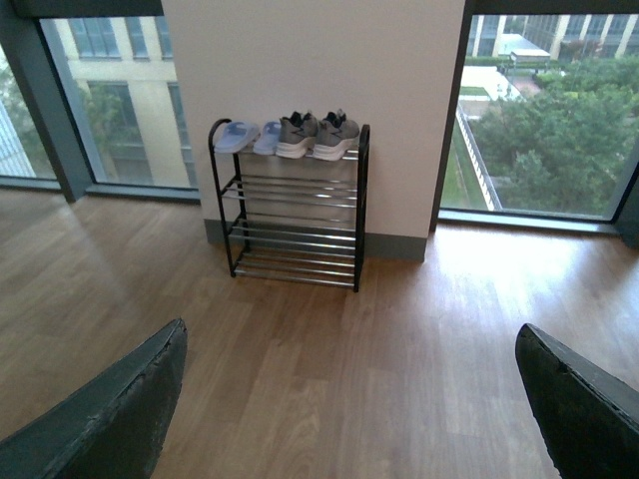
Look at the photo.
Measure the surface at (604, 255) to the surface at (345, 125), straight line.
A. 0.67 m
B. 1.18 m
B

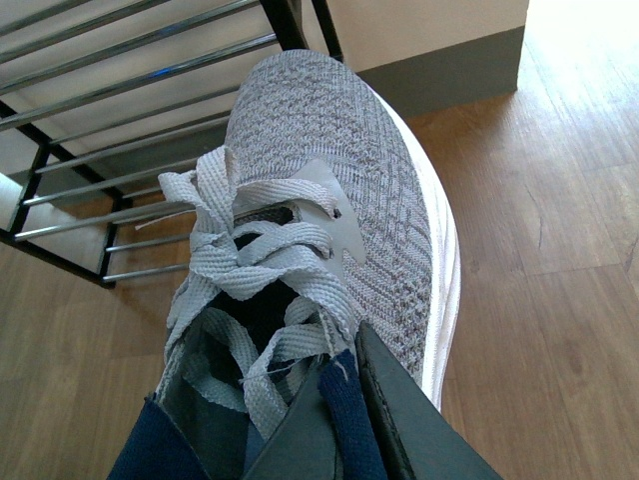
Measure the surface at (528, 149) to the surface at (569, 207), straight line.
A. 0.11 m
B. 0.07 m
A

